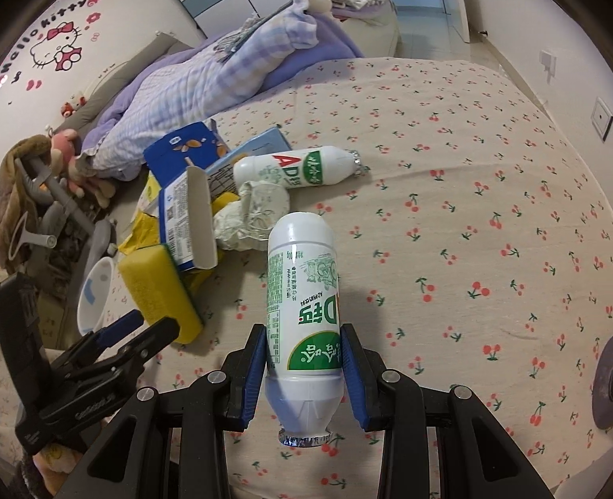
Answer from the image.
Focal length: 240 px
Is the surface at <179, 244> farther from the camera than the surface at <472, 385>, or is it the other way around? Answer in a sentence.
The surface at <179, 244> is the farther one.

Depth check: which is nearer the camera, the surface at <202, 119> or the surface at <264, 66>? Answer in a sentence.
That's the surface at <264, 66>.

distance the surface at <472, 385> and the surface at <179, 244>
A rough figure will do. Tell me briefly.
About 0.25 metres, straight-line.

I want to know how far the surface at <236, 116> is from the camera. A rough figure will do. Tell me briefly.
About 0.40 metres from the camera.

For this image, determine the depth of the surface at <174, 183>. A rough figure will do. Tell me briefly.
About 0.20 metres from the camera.

